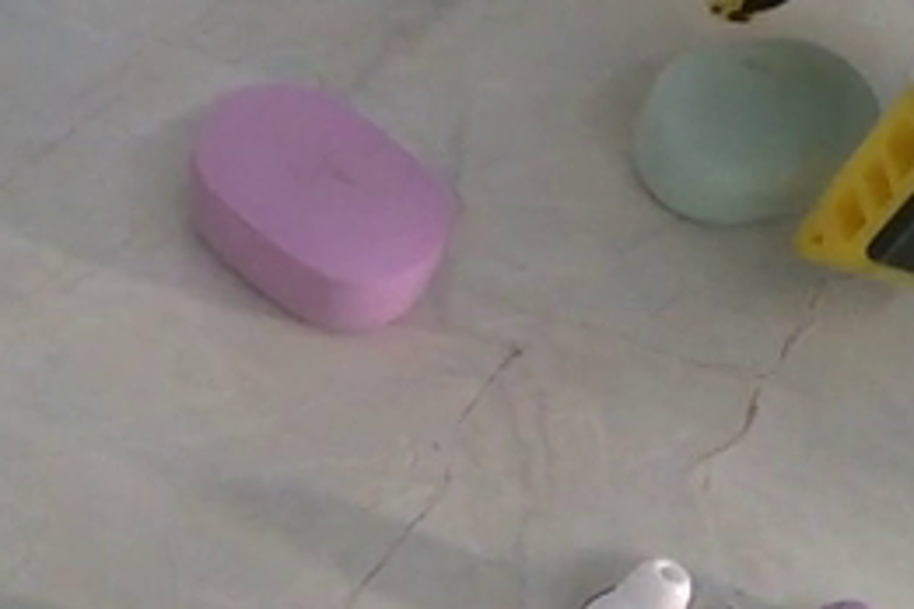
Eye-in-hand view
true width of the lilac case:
2.4 inches
